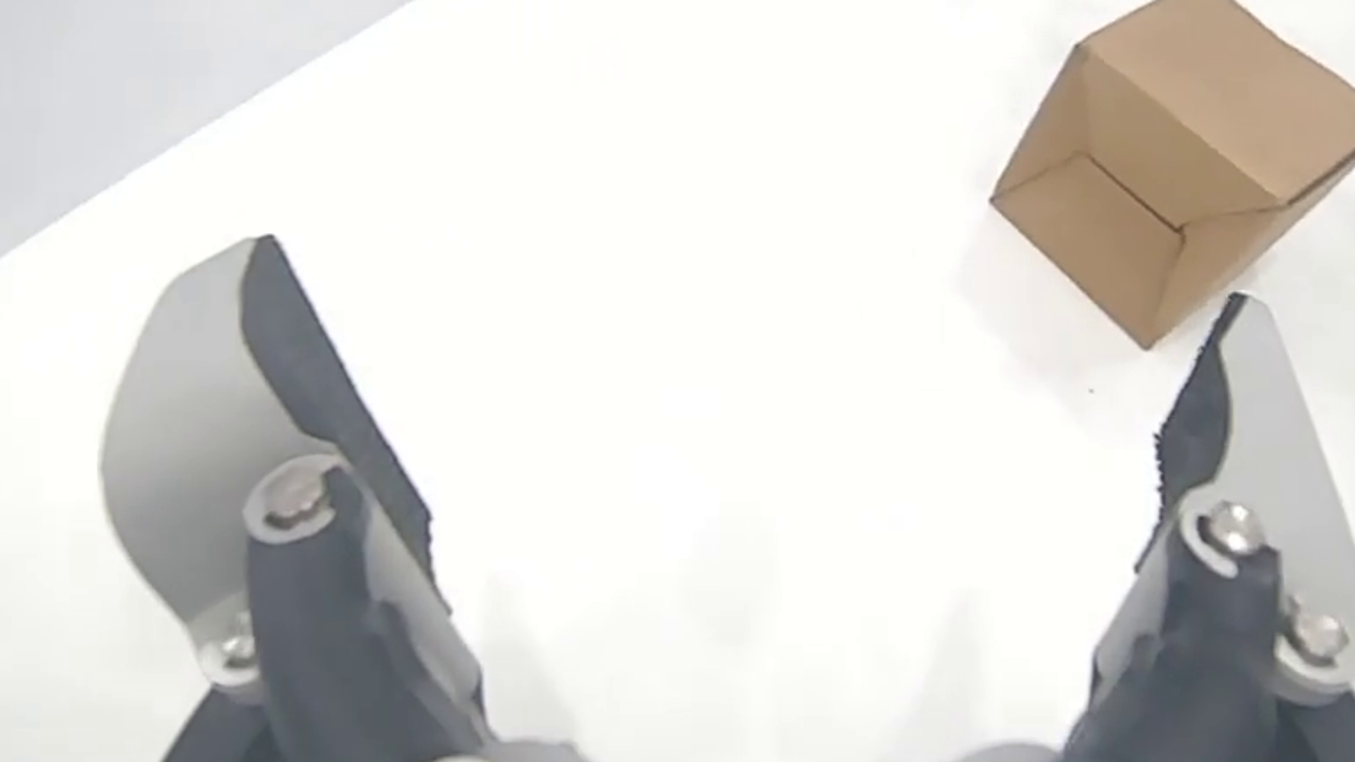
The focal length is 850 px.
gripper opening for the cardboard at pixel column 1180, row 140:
105 mm.
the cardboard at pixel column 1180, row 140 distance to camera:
256 mm.
